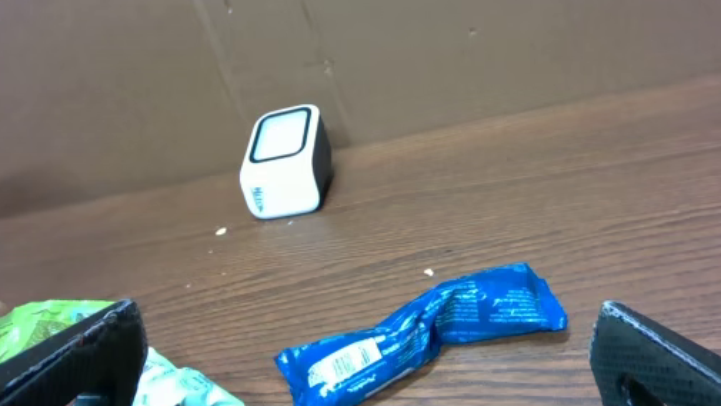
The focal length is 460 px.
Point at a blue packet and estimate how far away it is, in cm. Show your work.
Location: (494, 303)
Edges: (290, 386), (549, 288)
Apparent size = sqrt((549 - 290)**2 + (386 - 288)**2) = 277 px
Actual size ~ 18.1 cm
Distance = focal length * actual size / apparent size = 460 * 18.1 / 277 = 30.1 cm
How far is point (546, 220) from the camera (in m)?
0.400
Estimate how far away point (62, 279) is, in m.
0.557
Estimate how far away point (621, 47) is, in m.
0.556
